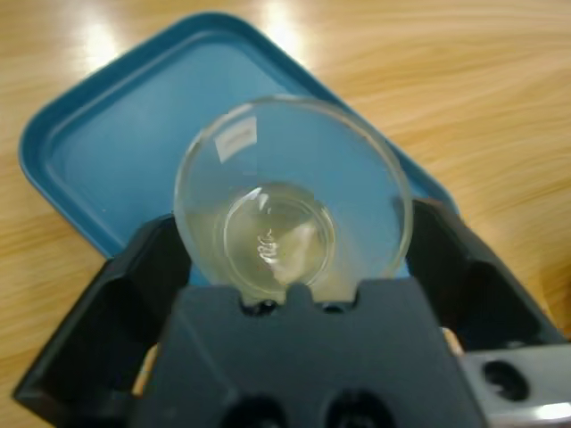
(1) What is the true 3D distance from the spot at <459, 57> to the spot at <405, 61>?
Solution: Roughly 5.6cm
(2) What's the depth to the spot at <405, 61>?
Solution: Roughly 21.7cm
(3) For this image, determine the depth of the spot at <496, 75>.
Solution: Roughly 23.0cm
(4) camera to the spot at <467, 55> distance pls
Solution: Roughly 23.0cm
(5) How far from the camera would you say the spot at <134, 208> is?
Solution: Roughly 15.4cm
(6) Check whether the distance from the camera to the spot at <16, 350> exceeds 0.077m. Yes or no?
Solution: Yes
